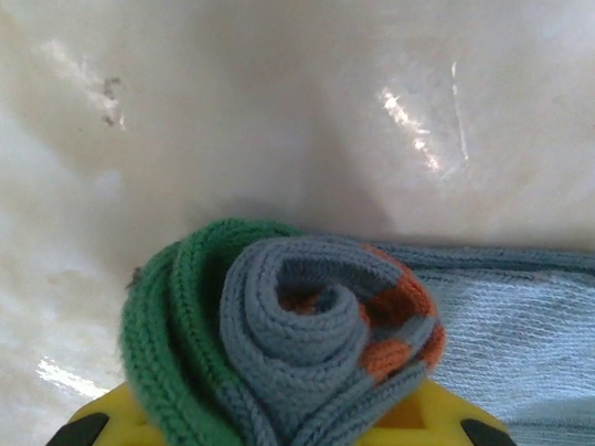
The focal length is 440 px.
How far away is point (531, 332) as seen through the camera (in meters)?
0.101

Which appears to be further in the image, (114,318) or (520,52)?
(114,318)

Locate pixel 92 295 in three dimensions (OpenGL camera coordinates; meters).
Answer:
(-0.046, -0.016, -0.095)

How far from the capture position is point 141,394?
0.201 feet

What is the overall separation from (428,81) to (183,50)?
1.54 inches

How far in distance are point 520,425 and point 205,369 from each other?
107 millimetres

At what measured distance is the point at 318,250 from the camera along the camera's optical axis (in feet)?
0.264

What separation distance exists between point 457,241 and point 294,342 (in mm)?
47

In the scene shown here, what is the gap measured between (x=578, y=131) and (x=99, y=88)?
8.3cm

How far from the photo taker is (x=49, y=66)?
6.4cm

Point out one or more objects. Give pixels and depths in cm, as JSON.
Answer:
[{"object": "sock", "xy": [309, 340], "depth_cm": 6.5}]

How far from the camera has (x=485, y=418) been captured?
0.213 ft

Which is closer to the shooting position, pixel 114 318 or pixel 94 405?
pixel 94 405

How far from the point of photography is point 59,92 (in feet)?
0.217

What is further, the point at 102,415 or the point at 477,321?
the point at 477,321

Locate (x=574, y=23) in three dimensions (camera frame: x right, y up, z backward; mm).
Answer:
(42, 31, -67)

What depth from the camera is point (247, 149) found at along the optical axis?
0.076 m

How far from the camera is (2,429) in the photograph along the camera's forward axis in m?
0.127
